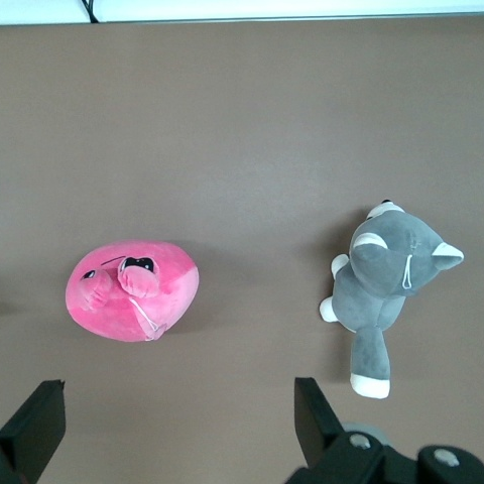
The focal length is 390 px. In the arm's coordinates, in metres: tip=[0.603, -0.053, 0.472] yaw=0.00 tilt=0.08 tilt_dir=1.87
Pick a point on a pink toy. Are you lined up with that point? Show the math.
Pink toy: pixel (132, 287)
Spot straight below the gripper: (203, 268)
Offset right in the image: about -0.079 m
Offset up in the image: about -0.004 m
Image right, in the arm's axes = (cos(yaw), sin(yaw)) = (cos(0.00), sin(0.00)) = (1.000, 0.000)
Image up, in the arm's axes = (-sin(yaw), cos(yaw)) = (0.000, 1.000)
Move = offset right * image right + offset up * image up = -0.079 * (1.000, 0.000) + (-0.004) * (0.000, 1.000) = (-0.079, -0.004) m
Target = tip + move = (0.603, -0.053) + (-0.079, -0.004) = (0.524, -0.057) m
Distance to move = sqrt((-0.079)^2 + (-0.004)^2) = 0.079 m
Lined up (within 0.02 m)? 0.079 >= 0.02, so no
